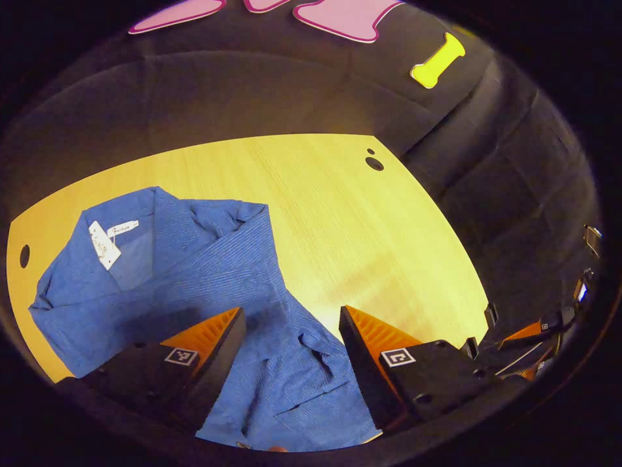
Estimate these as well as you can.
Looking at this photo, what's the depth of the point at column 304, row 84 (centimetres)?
25.9 cm

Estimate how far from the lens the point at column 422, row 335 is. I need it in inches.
11.7 in

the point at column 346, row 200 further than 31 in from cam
no

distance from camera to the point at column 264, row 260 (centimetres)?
26.3 cm

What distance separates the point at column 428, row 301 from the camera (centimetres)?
33.8 cm

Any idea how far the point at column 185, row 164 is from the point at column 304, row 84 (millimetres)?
260 mm

